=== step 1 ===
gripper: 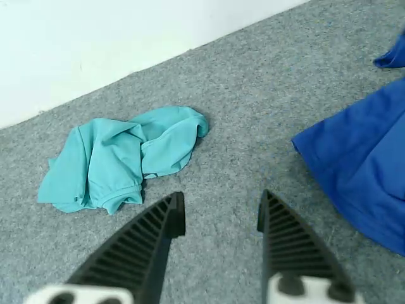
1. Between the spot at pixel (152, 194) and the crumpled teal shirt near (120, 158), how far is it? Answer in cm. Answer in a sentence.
The Euclidean distance from the crumpled teal shirt near (120, 158) to the spot at pixel (152, 194) measures 6 cm.
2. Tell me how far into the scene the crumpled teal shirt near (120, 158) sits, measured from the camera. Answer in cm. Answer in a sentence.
By my estimate, the crumpled teal shirt near (120, 158) is 36 cm from the camera.
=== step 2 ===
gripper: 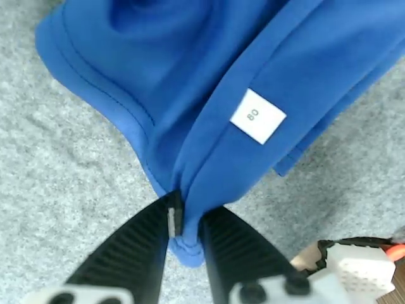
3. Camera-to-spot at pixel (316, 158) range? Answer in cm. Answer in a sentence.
In this image, the depth of the spot at pixel (316, 158) is roughly 18 cm.
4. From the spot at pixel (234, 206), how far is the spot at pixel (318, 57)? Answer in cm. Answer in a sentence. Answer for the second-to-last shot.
The Euclidean distance from the spot at pixel (234, 206) to the spot at pixel (318, 57) measures 24 cm.
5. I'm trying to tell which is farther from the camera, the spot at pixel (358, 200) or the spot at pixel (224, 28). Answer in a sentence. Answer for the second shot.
In terms of distance to the camera, between the spot at pixel (358, 200) and the spot at pixel (224, 28) the larger belongs to the spot at pixel (358, 200).
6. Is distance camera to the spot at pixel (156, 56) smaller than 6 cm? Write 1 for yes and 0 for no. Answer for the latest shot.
0
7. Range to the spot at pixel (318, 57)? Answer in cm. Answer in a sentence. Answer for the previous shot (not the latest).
Measured from the camera, the spot at pixel (318, 57) is 41 cm away.
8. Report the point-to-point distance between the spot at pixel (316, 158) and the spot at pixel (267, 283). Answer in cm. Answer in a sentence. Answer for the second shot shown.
The estimated distance from the spot at pixel (267, 283) to the spot at pixel (316, 158) is 12 cm.
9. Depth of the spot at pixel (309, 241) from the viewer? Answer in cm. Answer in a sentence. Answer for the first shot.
The spot at pixel (309, 241) lies at roughly 9 cm from the camera.
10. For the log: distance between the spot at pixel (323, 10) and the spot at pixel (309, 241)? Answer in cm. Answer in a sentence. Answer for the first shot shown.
The real-world distance between the spot at pixel (323, 10) and the spot at pixel (309, 241) is approximately 45 cm.
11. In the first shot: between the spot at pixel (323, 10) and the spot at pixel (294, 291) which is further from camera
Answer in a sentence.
Given the spot at pixel (323, 10) and the spot at pixel (294, 291), the farther one from the lens is the spot at pixel (323, 10).
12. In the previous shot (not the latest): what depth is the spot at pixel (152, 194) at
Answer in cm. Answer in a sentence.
The spot at pixel (152, 194) sits 38 cm from the camera.
